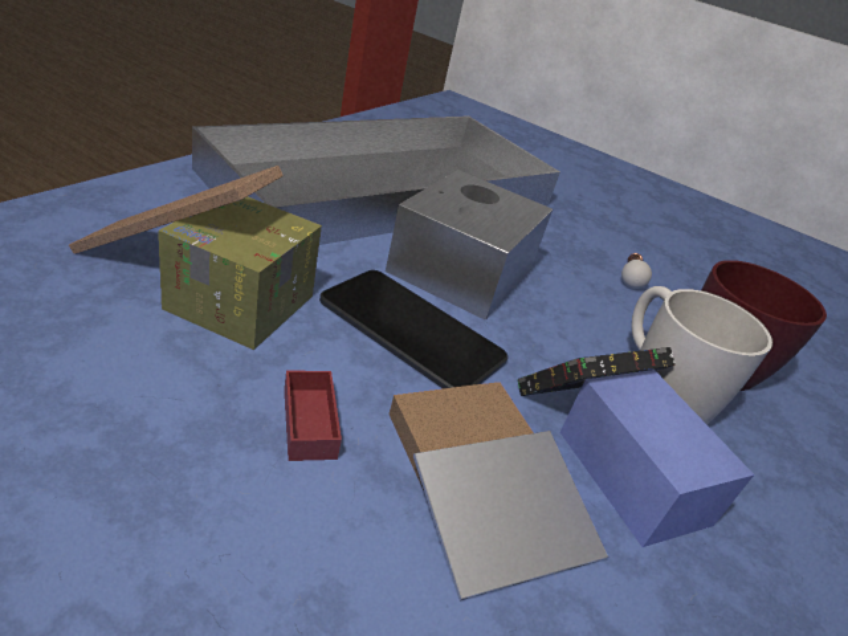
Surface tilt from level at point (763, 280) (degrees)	89
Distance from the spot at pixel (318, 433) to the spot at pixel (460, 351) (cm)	14.7
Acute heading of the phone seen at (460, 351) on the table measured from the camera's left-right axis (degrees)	38
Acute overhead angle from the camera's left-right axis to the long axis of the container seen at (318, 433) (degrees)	77
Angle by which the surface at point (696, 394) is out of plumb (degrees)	4
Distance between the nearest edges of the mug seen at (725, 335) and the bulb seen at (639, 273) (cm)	11.2
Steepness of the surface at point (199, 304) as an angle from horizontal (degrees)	90
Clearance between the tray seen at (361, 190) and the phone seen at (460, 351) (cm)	6.3
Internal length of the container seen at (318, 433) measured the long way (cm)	6.1
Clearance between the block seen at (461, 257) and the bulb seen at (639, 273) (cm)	10.0
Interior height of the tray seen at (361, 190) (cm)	4.5
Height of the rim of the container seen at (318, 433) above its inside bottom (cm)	1.8
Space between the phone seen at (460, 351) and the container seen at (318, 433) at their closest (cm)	6.9
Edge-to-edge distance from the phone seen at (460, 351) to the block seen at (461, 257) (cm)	1.3
